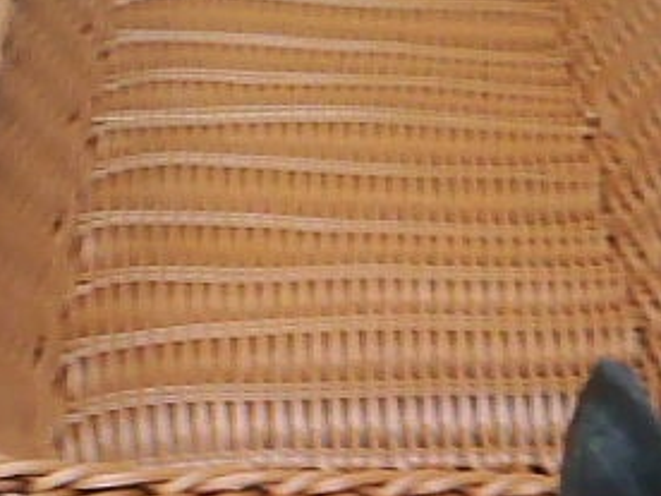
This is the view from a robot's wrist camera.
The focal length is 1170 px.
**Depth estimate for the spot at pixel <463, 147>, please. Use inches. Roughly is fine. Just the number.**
15

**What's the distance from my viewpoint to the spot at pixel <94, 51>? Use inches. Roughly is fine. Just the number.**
16

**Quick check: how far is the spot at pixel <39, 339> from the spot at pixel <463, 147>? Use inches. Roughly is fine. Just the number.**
6

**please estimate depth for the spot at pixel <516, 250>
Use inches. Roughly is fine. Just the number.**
14

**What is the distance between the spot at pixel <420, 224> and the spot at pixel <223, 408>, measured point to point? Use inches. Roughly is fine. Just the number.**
4

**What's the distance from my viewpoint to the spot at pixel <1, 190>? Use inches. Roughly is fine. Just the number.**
12

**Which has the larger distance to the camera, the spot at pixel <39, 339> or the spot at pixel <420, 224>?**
spot at pixel <420, 224>

